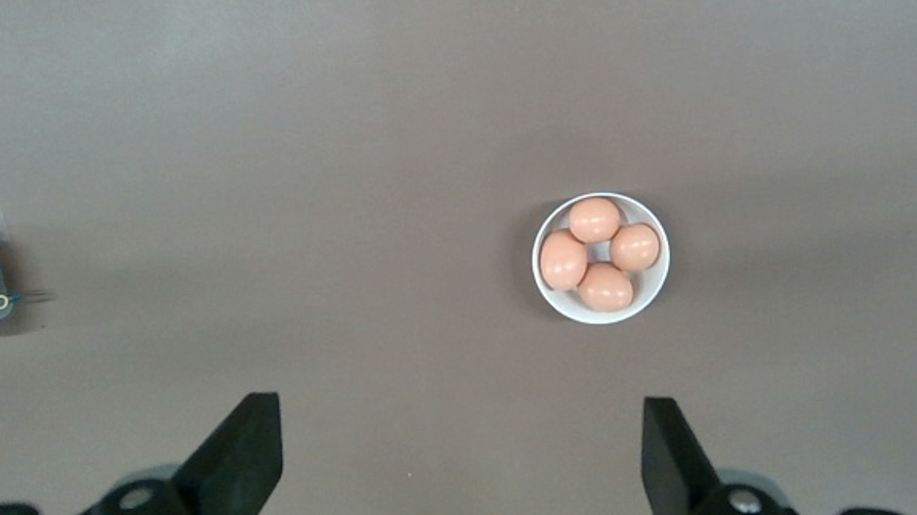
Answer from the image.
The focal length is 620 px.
* **remaining stroke from the fingertips to the topmost egg near x=594, y=219:** 36.2 cm
* **camera-to-brown egg near x=605, y=290 distance:** 52.6 cm
* **end effector lateral offset to the bowl near x=648, y=283:** Right 13.9 cm
* **the topmost egg near x=594, y=219 left-right relation to gripper:** Right
